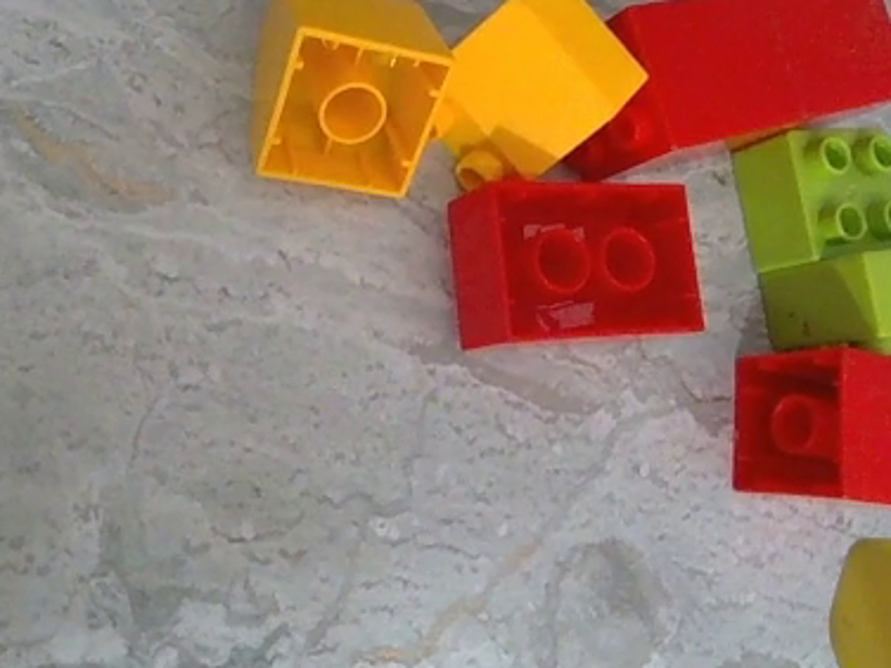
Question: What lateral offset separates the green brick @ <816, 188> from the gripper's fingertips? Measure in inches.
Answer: 4.1 in to the right.

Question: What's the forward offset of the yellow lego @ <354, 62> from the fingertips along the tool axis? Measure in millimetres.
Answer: About 104 mm.

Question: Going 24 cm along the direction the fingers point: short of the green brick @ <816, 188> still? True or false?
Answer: False.

